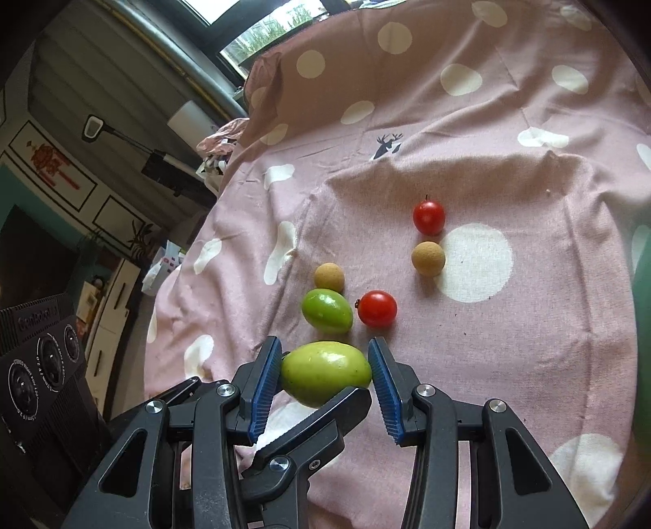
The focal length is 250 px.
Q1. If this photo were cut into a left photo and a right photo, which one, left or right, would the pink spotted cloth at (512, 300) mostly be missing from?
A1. left

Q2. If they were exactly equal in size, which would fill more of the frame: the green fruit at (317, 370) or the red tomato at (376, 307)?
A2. the green fruit

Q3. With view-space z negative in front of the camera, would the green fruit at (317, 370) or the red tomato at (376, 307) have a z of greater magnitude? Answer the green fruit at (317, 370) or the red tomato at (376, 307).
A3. the red tomato

